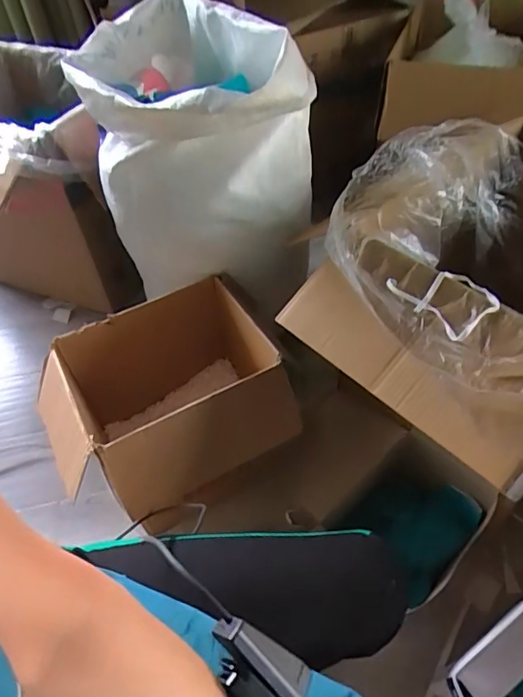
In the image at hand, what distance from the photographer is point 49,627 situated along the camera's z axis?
0.869 ft

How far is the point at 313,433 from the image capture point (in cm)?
109.2

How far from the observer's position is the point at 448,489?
0.949m

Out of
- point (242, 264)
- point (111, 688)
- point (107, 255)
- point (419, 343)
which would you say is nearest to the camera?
point (111, 688)

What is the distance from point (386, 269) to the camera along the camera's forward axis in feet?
2.426

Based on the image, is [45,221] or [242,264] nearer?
[242,264]

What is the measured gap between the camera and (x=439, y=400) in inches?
24.37

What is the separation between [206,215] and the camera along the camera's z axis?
0.967 meters

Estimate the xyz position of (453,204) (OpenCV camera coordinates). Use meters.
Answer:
(0.328, -0.245, 0.847)

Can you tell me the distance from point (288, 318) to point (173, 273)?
476mm

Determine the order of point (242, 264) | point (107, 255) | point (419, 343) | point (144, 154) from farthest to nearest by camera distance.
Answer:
point (107, 255)
point (242, 264)
point (144, 154)
point (419, 343)

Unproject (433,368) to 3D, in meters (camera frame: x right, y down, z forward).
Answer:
(0.223, 0.026, 0.641)

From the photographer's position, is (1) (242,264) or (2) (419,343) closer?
(2) (419,343)

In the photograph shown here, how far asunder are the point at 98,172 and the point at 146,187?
0.200m

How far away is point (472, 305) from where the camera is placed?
2.163 ft

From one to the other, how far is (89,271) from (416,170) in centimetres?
93.3

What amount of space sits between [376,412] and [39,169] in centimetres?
87.8

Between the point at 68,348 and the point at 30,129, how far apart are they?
0.492 m

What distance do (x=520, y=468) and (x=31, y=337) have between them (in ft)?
4.673

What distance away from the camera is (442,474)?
37.82 inches

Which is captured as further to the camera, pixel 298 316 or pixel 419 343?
pixel 298 316

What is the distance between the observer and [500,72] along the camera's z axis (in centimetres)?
106.5

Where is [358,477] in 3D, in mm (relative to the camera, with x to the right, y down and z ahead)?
(203, 268, 1035)
